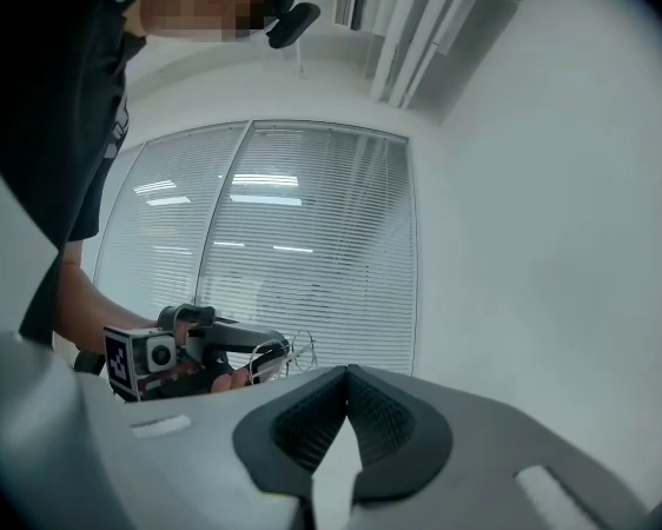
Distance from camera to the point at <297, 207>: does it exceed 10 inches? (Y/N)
Y.

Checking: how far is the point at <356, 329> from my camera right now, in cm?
The depth is 73.4 centimeters.

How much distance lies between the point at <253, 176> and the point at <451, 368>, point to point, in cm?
Around 140.3 centimeters, point to point.

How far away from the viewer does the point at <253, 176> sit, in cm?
Around 90.4 centimeters.

